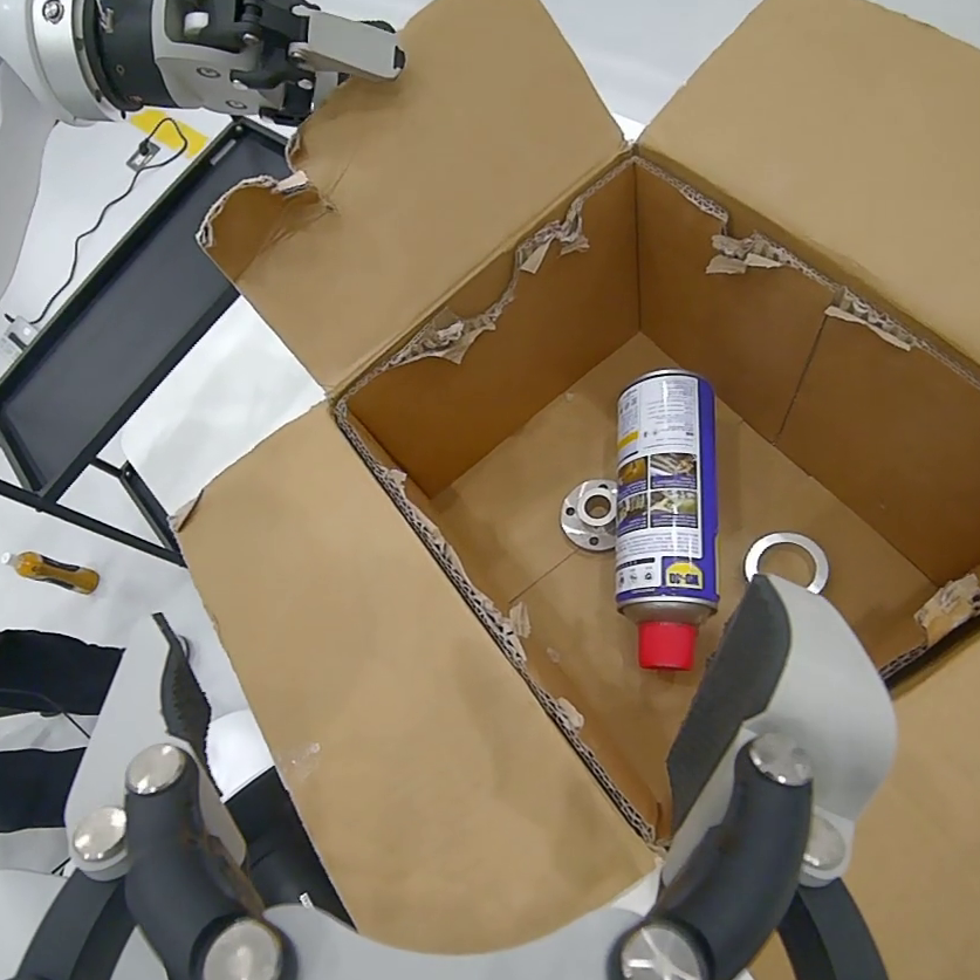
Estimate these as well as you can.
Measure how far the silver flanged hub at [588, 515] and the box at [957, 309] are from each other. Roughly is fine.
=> 10 inches
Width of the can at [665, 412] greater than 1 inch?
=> Yes
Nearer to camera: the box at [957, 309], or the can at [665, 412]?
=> The box
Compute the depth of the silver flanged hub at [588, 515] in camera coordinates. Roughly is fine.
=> 17 inches
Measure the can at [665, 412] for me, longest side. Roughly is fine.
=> 8 inches
